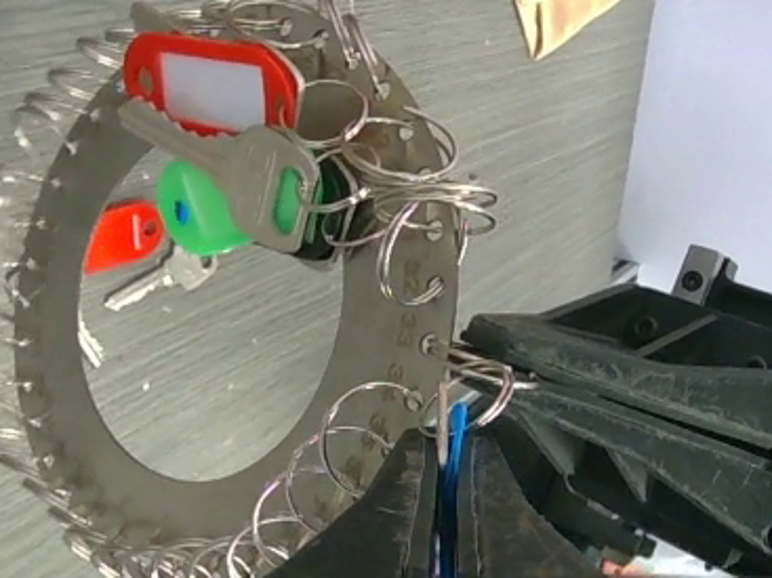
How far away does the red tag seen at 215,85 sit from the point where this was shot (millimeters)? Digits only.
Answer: 160
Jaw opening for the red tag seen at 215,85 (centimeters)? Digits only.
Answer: 1.8
